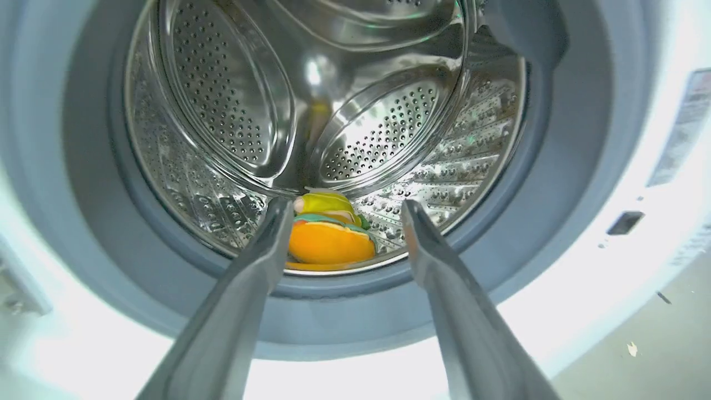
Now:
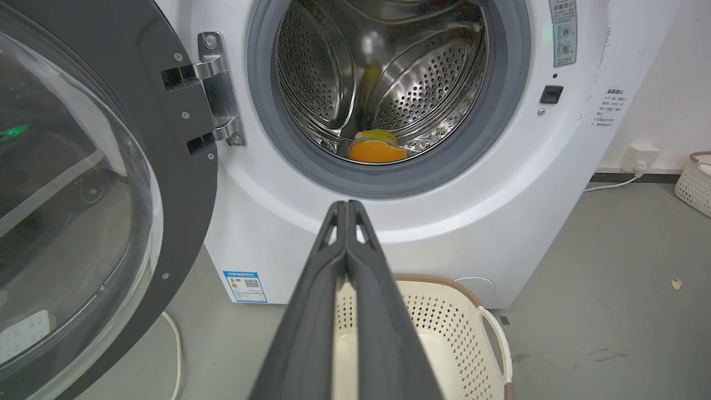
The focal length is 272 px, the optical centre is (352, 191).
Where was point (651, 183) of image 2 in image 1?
hidden
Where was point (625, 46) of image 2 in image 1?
out of view
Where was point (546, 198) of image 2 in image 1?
[574, 342]
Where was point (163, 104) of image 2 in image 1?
out of view
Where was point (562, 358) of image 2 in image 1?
out of view
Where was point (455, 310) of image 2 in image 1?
out of view
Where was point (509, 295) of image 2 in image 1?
out of view
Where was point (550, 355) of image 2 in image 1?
out of view
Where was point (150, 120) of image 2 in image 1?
out of view
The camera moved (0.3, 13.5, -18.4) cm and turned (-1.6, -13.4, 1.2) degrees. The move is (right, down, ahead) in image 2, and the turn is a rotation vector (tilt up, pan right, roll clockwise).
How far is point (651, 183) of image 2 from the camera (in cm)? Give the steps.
Same point in image 1: hidden, so can't triangulate
Estimated depth ≈ 100.6 cm
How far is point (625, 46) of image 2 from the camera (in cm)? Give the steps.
Same point in image 1: out of view, so can't triangulate
Estimated depth ≈ 27.7 cm
